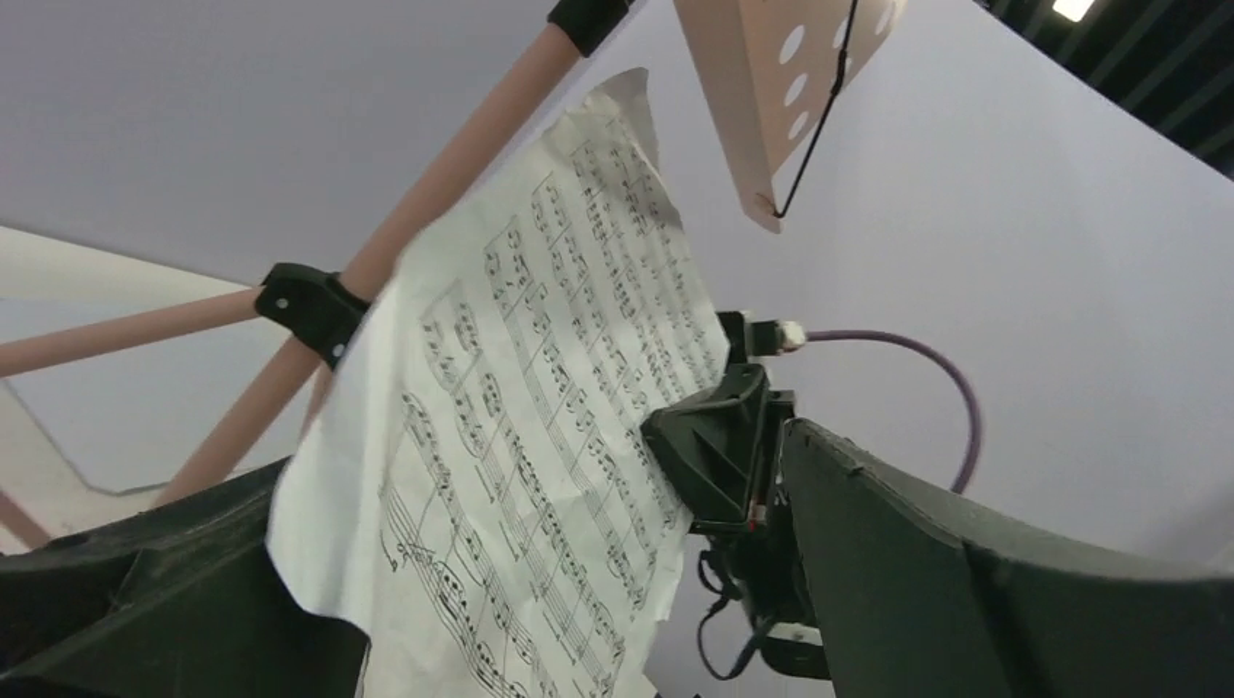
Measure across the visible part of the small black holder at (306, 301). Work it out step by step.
Physical size ≈ 3.2 cm
Edge pixels: (293, 332), (336, 274)
Size in the image = √((336 − 293)² + (332 − 274)²) = 72 px
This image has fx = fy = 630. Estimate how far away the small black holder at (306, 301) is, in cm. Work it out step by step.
Depth = focal length × physical size ÷ size in the image = 630 × 3.2 ÷ 72 = 28.0 cm
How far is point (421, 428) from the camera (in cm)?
16.9
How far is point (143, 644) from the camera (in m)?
0.066
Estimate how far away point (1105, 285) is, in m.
0.737
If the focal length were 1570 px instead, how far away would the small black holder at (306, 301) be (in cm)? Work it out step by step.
Depth = focal length × physical size ÷ size in the image = 1570 × 3.2 ÷ 72 = 69.8 cm
